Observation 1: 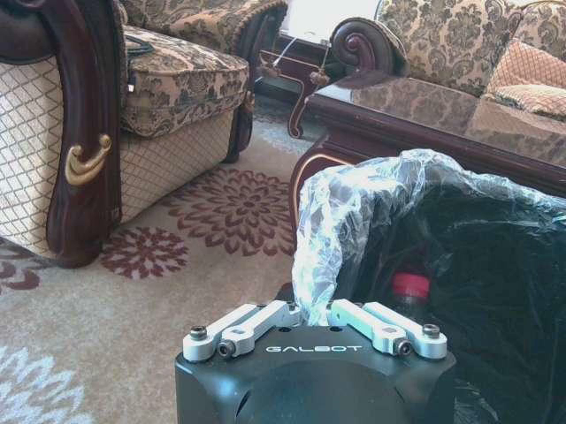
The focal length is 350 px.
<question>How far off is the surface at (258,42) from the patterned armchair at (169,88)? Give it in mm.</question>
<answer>~587 millimeters</answer>
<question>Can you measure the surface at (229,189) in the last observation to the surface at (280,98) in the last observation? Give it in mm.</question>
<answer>~1618 millimeters</answer>
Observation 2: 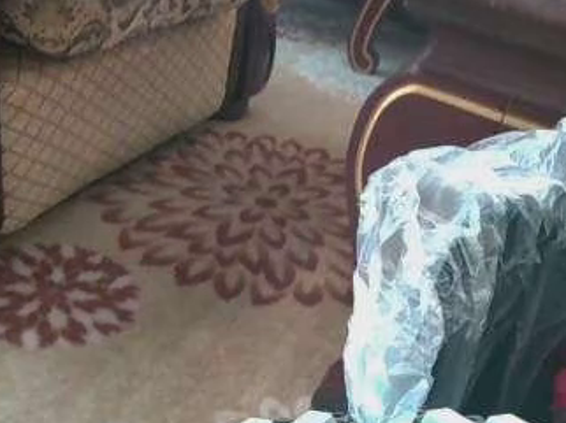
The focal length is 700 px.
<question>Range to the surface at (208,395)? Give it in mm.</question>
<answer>~786 millimeters</answer>
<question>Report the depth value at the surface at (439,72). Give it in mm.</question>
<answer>~573 millimeters</answer>
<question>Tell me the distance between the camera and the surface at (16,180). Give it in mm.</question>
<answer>~878 millimeters</answer>
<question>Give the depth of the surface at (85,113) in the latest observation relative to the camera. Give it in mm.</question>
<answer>~963 millimeters</answer>
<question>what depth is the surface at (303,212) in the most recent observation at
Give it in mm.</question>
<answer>~1199 millimeters</answer>
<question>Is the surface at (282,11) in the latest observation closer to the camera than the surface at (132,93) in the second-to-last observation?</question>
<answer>no</answer>
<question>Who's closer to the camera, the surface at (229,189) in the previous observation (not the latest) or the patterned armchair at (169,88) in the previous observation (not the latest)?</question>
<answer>the patterned armchair at (169,88) in the previous observation (not the latest)</answer>
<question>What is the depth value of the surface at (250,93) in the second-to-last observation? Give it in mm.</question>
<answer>~1352 millimeters</answer>
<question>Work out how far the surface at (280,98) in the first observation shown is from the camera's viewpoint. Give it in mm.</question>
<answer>~2685 millimeters</answer>
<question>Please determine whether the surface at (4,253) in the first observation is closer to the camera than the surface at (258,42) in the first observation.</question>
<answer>yes</answer>
